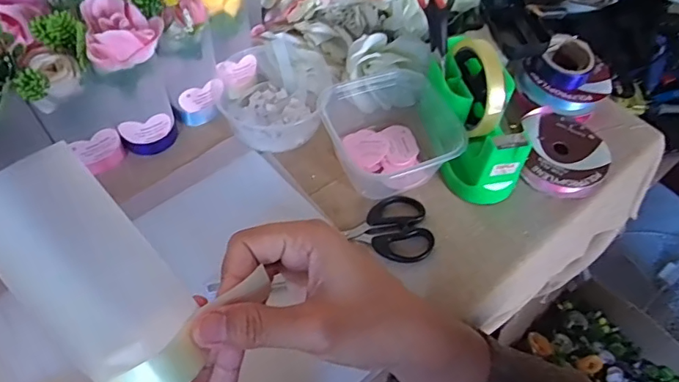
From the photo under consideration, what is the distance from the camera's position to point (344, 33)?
1.714ft

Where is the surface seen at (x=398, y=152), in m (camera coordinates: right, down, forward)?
(0.060, -0.039, 0.485)

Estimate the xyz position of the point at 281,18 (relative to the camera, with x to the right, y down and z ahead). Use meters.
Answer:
(-0.062, -0.190, 0.532)

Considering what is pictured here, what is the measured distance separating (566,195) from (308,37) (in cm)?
30.9

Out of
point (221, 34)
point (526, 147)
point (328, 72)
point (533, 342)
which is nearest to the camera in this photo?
point (526, 147)

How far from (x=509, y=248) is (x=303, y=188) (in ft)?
0.65

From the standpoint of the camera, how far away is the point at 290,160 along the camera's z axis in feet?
1.59

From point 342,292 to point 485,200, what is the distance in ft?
0.85

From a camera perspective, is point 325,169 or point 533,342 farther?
point 533,342

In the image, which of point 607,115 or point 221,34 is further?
point 607,115

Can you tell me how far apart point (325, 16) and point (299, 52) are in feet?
0.20

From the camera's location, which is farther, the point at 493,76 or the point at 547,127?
the point at 547,127

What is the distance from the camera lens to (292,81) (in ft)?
1.69

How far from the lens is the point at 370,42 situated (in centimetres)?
49.2

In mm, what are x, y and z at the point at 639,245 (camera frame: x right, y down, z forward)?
(625, 113, 1002)

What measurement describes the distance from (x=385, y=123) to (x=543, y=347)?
543mm

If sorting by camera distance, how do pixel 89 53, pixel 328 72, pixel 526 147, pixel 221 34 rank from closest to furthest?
pixel 89 53 < pixel 526 147 < pixel 221 34 < pixel 328 72

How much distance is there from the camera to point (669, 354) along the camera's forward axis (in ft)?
2.55

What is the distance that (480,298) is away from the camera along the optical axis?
0.41 metres

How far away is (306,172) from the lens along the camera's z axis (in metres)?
0.47

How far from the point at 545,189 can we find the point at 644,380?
1.785ft

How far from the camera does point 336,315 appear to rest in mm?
235

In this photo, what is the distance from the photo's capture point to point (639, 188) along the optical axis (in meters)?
0.56
